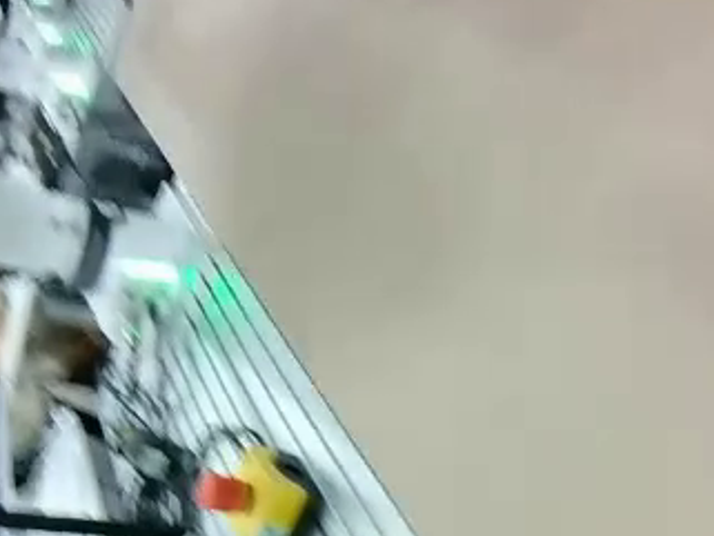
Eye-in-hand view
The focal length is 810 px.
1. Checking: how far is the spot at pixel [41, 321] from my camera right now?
2.196 m
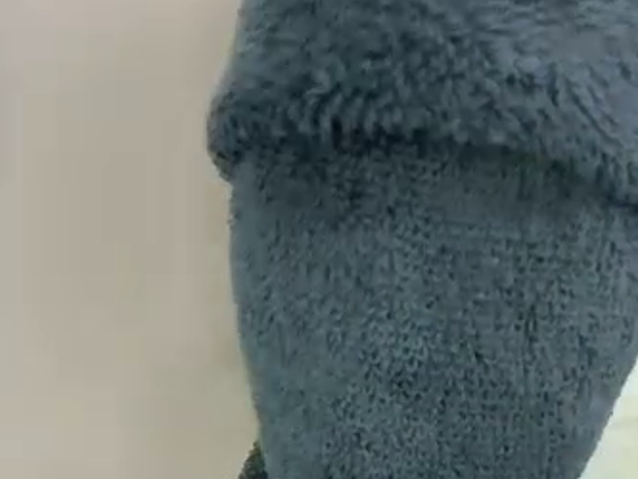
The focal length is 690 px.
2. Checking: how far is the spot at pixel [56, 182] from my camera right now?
0.299 m
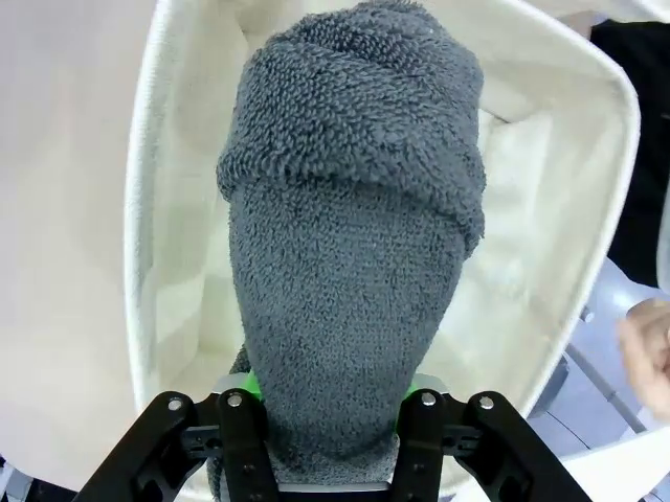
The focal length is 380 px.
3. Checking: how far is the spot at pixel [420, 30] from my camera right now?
0.084 m
